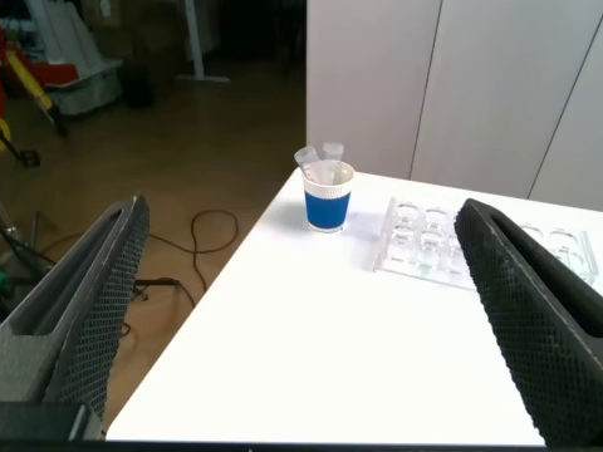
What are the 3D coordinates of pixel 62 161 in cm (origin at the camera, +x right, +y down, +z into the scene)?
(-150.7, -40.8, 242.4)

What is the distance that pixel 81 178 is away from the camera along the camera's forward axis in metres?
2.255

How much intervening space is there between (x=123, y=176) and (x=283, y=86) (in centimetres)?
160.0

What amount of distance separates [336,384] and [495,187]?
1.239 metres

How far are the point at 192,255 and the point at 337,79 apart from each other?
3.110 feet

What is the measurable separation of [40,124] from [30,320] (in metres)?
3.457

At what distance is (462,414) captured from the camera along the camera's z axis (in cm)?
41.3

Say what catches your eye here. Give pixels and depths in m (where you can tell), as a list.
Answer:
- blue-banded paper cup [328,199]: 0.588 m
- empty clear rack [429,241]

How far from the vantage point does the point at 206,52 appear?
3.739 metres

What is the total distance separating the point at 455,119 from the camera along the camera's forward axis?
1374 mm

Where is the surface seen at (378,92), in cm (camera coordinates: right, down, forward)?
(24.2, -42.4, 131.3)

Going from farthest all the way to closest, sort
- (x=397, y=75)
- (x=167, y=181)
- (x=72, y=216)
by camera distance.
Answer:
(x=167, y=181), (x=72, y=216), (x=397, y=75)

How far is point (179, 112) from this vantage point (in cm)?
295.1

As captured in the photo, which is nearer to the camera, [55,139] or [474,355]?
[474,355]

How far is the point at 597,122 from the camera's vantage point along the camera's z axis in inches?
47.06

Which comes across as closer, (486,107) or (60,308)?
(60,308)

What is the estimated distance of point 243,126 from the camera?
8.934 ft

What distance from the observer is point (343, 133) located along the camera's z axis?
1.382 meters
